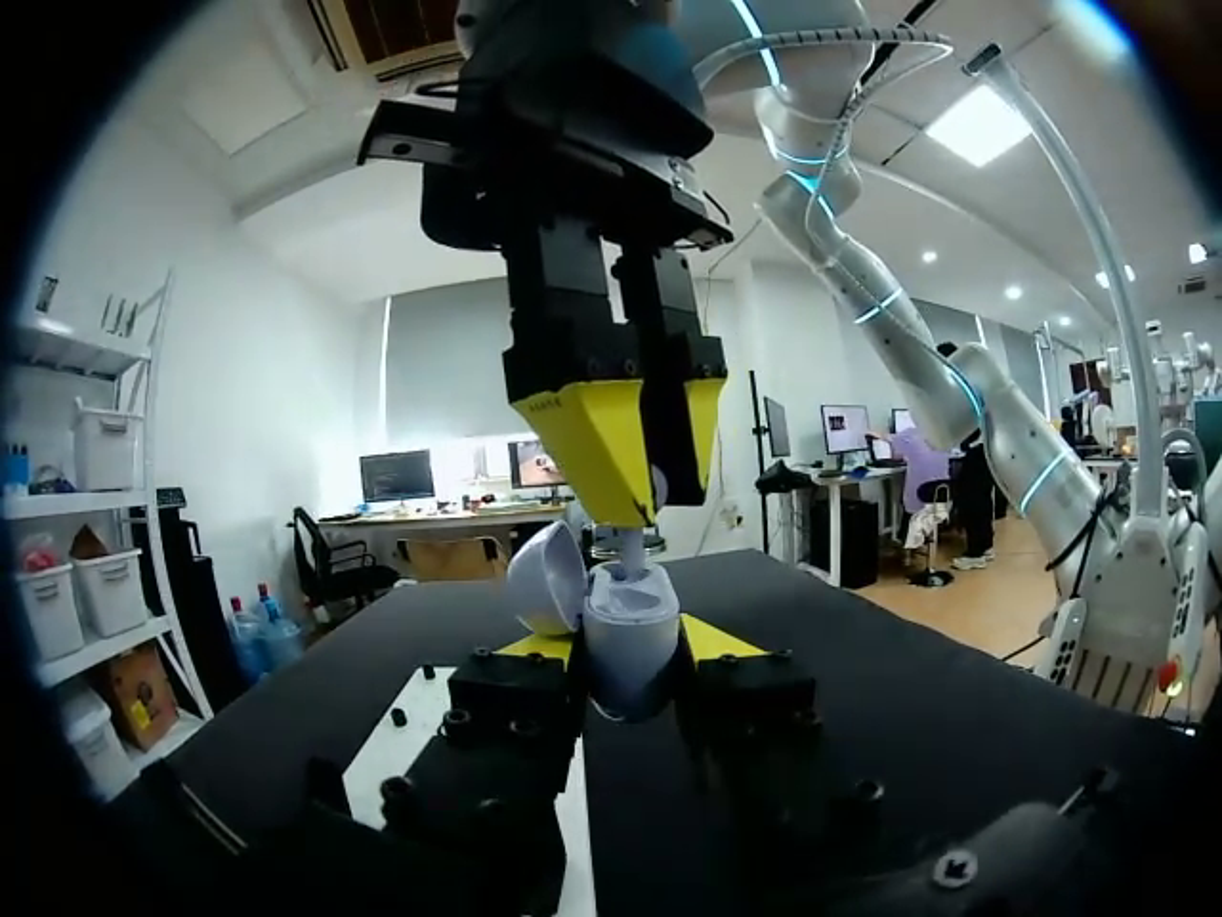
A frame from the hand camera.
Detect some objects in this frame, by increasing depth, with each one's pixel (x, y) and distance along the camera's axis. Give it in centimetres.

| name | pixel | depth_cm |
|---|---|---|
| black office chair | [327, 572] | 169.1 |
| white desk | [510, 516] | 211.1 |
| black computer tower | [860, 547] | 218.0 |
| computer monitor | [779, 444] | 235.0 |
| computer monitor | [390, 476] | 242.2 |
| computer monitor | [531, 467] | 247.6 |
| computer monitor | [846, 426] | 254.2 |
| white desk | [890, 478] | 284.9 |

